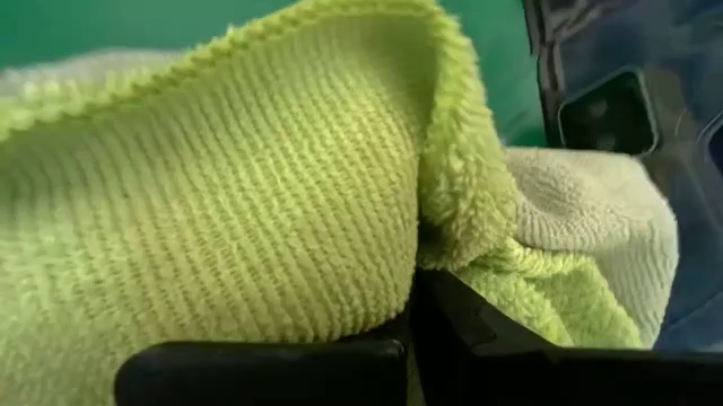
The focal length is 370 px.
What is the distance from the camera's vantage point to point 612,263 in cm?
11.3

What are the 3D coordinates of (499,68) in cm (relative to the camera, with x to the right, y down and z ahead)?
(7.6, -7.8, 20.4)

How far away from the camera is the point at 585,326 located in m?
0.108

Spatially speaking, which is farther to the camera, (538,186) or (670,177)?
(670,177)

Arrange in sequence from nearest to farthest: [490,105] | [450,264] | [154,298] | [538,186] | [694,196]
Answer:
1. [154,298]
2. [450,264]
3. [538,186]
4. [694,196]
5. [490,105]

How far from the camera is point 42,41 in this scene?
0.139 meters

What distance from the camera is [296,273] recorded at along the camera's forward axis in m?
0.063

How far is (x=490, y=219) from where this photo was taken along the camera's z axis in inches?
3.35

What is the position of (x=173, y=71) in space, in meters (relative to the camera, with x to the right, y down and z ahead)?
(-0.036, -0.026, 0.069)

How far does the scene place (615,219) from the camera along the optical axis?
0.372 ft

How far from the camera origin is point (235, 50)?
7.2 cm

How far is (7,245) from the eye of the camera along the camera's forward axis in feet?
0.203

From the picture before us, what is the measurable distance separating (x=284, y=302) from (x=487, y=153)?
0.052 metres

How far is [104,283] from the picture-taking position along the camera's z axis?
60mm

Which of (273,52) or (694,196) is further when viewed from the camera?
(694,196)

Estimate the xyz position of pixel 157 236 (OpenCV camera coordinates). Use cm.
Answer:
(-3.6, 0.5, 6.3)

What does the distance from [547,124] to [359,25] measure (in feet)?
0.521

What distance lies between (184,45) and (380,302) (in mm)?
145

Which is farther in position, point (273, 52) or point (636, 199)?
point (636, 199)

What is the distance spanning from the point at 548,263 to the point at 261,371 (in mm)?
92

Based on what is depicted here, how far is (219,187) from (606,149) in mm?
174

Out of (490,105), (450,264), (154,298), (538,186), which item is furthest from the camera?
(490,105)

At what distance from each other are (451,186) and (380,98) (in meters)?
0.024
